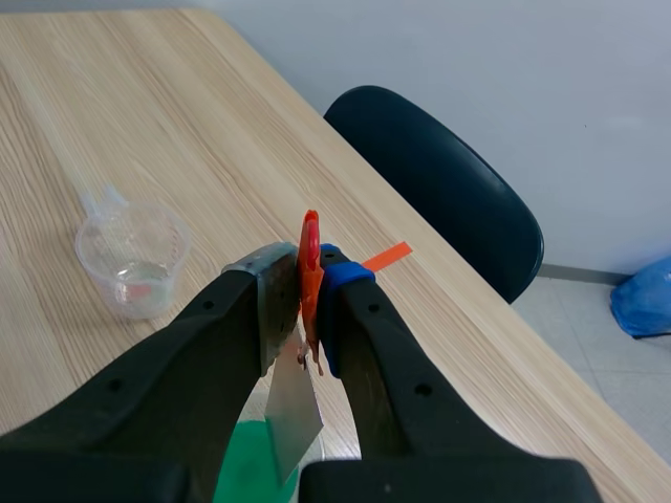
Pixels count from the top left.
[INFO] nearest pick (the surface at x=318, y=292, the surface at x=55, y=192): The surface at x=318, y=292.
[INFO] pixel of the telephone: No telephone in this image.
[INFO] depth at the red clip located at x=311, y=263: 109 mm.
